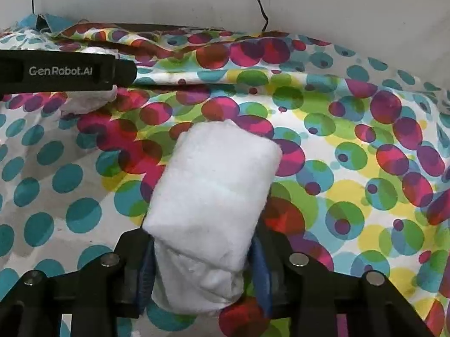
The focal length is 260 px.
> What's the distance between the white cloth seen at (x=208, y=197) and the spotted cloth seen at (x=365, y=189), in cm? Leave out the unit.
11.0
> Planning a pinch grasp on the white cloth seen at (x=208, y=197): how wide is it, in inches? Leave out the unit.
1.6
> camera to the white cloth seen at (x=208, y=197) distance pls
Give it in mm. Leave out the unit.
96
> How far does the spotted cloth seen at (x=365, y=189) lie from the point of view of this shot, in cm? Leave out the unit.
14.0
